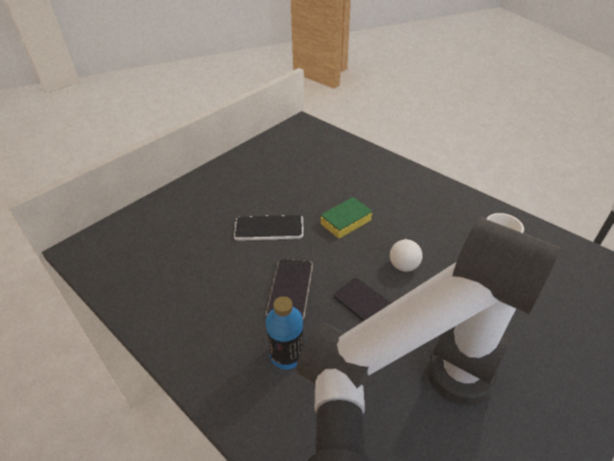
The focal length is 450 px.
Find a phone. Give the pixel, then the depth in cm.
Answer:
[269,228], 106.8 cm

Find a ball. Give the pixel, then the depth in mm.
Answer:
(406, 255), 930 mm

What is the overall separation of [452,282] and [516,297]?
71 millimetres

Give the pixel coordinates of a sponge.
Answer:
(345, 217)

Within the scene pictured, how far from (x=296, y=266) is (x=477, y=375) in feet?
1.391

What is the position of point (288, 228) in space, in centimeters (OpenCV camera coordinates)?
(-4.4, -0.6, 106.7)

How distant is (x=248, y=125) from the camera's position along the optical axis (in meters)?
1.339

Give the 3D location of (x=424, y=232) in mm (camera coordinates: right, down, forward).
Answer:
(275, 6, 1061)

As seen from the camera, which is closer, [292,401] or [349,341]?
[349,341]

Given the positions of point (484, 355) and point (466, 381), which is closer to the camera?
point (484, 355)

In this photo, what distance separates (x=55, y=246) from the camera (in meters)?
1.045

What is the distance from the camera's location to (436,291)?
55.0 centimetres

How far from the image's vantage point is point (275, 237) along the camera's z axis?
1.046 metres

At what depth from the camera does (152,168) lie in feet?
3.783

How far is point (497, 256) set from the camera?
50.4cm

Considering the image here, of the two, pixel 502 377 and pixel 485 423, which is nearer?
pixel 485 423

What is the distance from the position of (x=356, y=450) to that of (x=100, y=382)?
1388 millimetres

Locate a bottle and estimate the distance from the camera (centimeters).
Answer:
[284, 333], 73.8 centimeters

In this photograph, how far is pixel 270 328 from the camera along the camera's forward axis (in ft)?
2.449

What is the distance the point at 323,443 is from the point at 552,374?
1.585ft

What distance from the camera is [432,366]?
2.537 feet
